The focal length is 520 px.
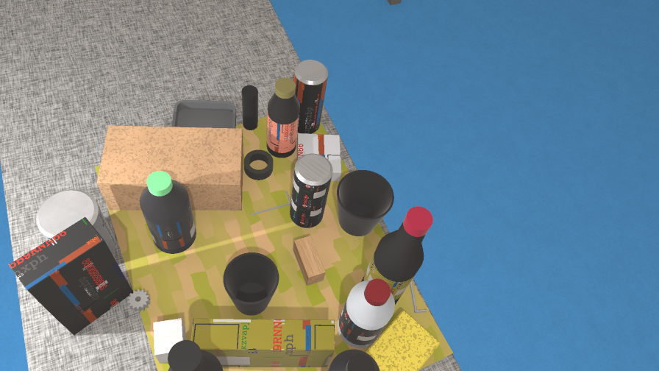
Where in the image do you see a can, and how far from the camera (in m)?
[310,190], 0.720 m

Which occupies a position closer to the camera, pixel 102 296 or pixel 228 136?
pixel 102 296

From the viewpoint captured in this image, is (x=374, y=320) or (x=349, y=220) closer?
(x=374, y=320)

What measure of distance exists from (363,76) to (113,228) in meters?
1.58

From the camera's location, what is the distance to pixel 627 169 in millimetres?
2101

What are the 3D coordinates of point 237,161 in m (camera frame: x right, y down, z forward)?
(-0.137, -0.035, 0.777)

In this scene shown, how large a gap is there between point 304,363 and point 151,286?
243 mm

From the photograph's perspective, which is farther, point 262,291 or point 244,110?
point 244,110

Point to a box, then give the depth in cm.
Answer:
[266,341], 63.1 cm

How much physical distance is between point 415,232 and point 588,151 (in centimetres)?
182.8

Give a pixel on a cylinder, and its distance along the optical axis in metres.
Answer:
(250, 107), 0.857 metres

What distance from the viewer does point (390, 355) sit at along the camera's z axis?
703 mm

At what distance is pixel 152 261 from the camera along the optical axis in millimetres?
763

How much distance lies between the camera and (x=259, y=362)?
68.0 cm

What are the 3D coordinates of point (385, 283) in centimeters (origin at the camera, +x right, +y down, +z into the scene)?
(6.7, 11.7, 63.2)

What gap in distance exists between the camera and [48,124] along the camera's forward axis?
86.6 cm

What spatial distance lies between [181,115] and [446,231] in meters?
1.20

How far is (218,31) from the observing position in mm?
1024

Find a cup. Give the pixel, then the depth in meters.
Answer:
[362,201], 0.844 meters

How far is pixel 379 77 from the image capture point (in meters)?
2.21

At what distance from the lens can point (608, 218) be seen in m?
1.96
